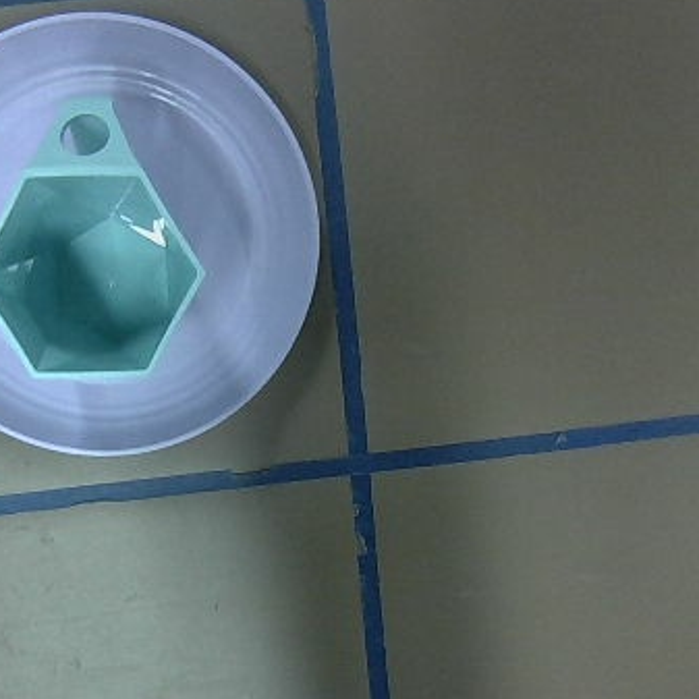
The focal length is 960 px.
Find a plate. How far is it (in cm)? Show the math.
Pixel: (210, 137)
Opposite edges: (98, 13), (98, 453)
Span in the image = 453 - 13 = 440 px
Physical span: about 19.7 cm
Depth = focal length * physical span / span in the image = 960 * 19.7 / 440 = 43.0 cm
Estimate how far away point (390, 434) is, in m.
0.48
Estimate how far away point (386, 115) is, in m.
0.46
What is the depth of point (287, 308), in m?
0.45
